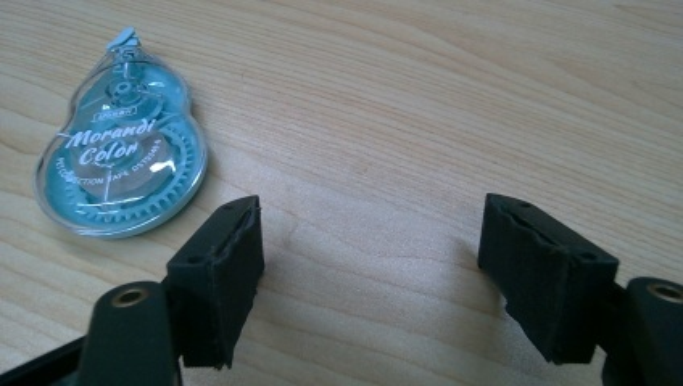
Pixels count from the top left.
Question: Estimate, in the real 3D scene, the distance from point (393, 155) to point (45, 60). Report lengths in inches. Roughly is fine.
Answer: 6in

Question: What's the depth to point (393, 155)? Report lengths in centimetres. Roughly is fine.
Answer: 13cm

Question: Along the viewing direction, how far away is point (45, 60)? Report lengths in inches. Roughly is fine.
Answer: 6in

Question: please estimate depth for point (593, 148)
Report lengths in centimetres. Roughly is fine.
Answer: 13cm

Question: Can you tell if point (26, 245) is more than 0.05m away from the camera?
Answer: yes

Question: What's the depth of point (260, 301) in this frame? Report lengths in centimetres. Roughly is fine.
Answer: 10cm

